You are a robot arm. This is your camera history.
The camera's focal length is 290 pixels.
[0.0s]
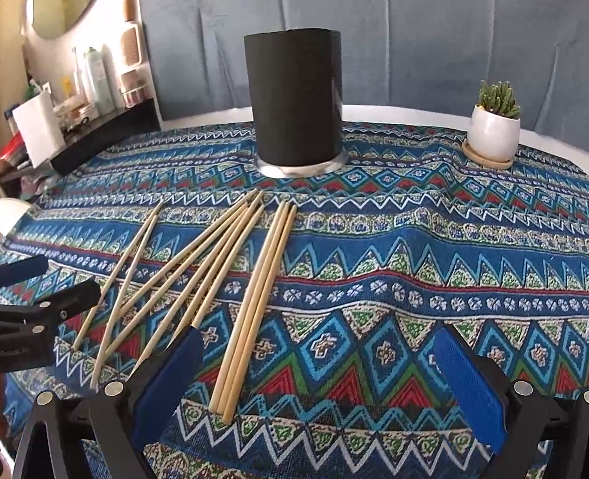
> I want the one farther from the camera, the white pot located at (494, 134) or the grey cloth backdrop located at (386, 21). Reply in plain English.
The grey cloth backdrop is further away.
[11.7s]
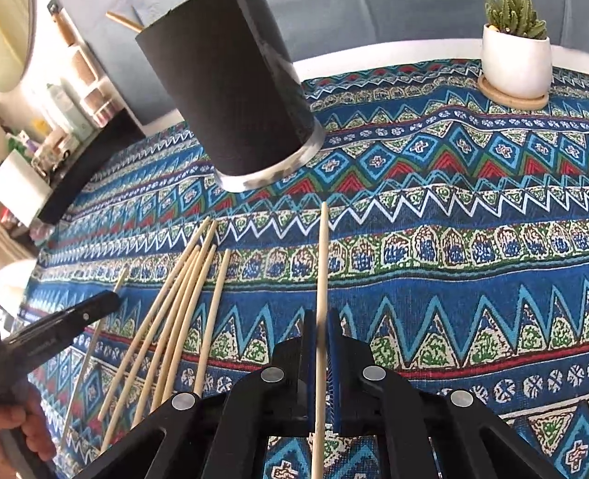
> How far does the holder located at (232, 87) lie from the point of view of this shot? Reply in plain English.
Looks like 18 centimeters.
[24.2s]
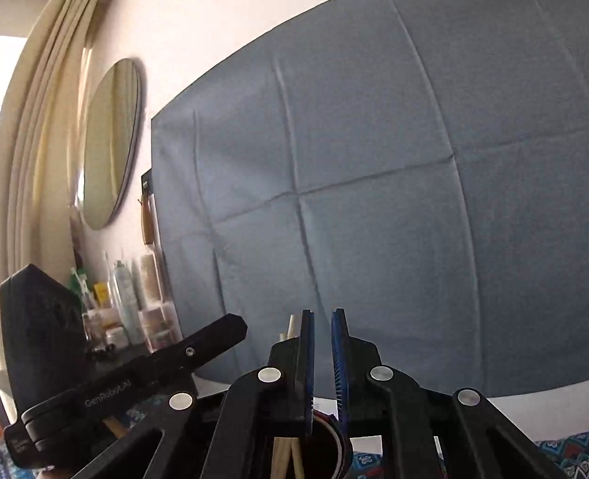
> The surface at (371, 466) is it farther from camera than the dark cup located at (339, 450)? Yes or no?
yes
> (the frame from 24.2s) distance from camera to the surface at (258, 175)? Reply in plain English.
It's 42 centimeters away.
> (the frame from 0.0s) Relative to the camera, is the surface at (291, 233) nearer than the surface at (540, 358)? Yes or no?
no
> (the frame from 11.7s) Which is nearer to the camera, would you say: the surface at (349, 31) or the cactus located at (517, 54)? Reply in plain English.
That would be the cactus located at (517, 54).
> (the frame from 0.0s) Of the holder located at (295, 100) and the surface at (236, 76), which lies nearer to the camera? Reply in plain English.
The holder located at (295, 100) is closer.
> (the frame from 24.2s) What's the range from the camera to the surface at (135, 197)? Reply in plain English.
The camera is 65 centimeters from the surface at (135, 197).
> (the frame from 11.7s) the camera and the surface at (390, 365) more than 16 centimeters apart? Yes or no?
no
